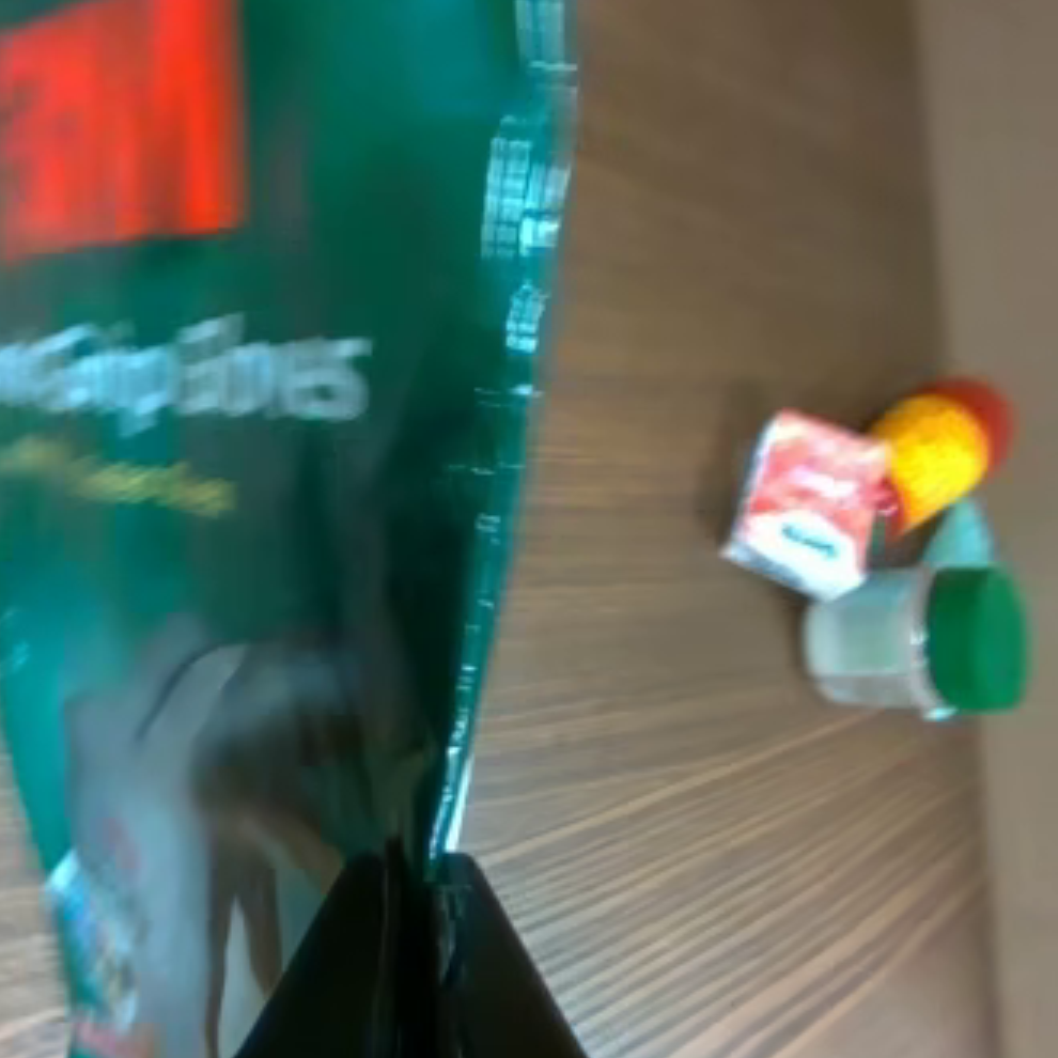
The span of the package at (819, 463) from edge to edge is 5.8 cm.
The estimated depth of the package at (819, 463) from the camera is 45.4 cm.
